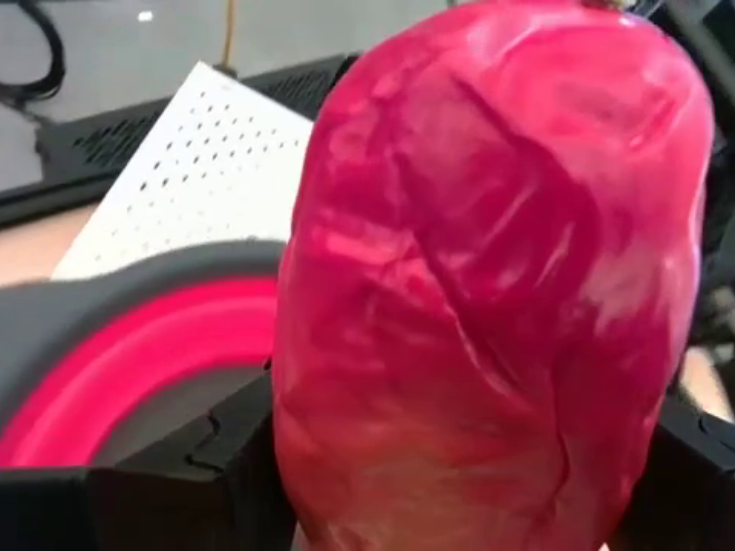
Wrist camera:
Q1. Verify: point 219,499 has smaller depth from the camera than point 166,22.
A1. yes

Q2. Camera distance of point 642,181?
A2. around 59 mm

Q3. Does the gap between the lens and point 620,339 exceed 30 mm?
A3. yes

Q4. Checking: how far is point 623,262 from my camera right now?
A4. around 59 mm

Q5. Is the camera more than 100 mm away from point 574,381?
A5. no

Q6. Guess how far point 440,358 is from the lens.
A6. around 62 mm

